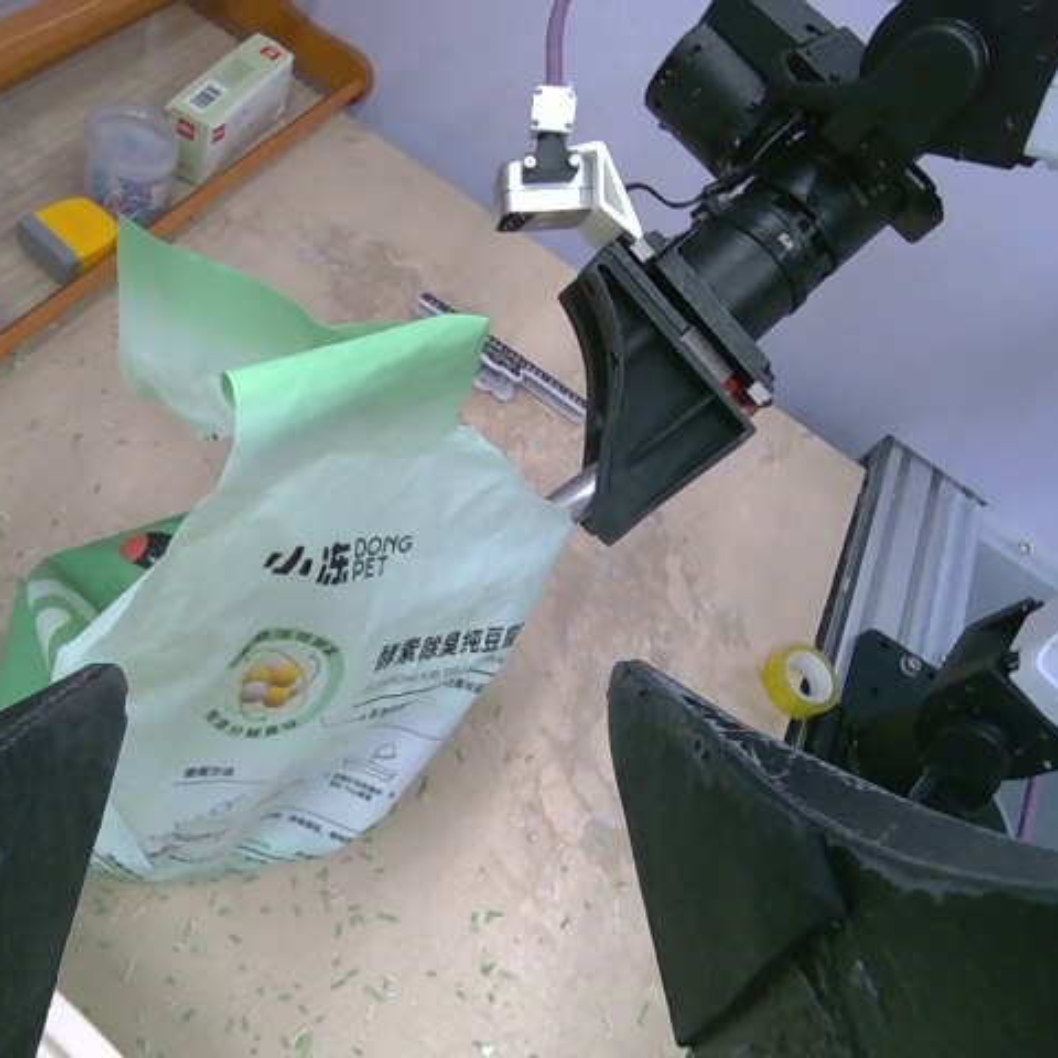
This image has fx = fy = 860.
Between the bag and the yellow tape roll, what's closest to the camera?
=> the bag
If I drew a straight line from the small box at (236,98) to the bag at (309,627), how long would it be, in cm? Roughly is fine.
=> 47 centimeters
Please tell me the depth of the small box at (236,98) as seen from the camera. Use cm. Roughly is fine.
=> 59 centimeters
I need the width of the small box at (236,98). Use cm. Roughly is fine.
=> 6 centimeters
